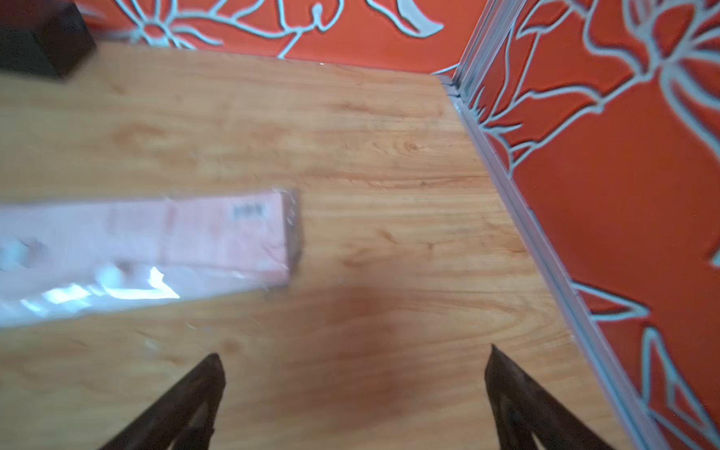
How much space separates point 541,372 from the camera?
0.683ft

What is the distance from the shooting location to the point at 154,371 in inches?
6.39

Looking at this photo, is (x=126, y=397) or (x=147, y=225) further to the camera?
(x=147, y=225)

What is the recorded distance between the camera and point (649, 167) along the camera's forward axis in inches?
9.48

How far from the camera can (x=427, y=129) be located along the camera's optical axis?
1.126ft

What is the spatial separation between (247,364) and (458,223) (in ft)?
0.694

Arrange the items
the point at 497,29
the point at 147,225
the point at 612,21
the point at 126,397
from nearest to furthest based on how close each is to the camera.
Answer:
the point at 126,397
the point at 147,225
the point at 612,21
the point at 497,29

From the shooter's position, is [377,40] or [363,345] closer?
[363,345]

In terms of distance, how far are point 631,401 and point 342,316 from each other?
27.9cm

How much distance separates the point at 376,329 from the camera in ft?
0.658

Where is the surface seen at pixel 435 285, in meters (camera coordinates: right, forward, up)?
(0.062, 0.228, -0.047)

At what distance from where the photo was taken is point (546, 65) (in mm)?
327

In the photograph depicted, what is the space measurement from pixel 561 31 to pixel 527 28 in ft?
0.174

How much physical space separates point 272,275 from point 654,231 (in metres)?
0.329

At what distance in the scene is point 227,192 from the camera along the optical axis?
23.6 centimetres

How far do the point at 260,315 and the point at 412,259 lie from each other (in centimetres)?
12.8

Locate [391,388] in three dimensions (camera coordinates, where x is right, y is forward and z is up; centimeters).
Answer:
(2.0, 18.3, -10.0)

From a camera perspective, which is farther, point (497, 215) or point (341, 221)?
point (497, 215)

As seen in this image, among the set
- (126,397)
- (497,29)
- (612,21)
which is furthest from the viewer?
(497,29)

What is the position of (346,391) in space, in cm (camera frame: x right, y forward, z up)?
(-0.9, 17.7, -9.9)

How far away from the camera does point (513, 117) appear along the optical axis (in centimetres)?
37.6

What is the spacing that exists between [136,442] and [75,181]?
24.7 cm

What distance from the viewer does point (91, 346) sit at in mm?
162
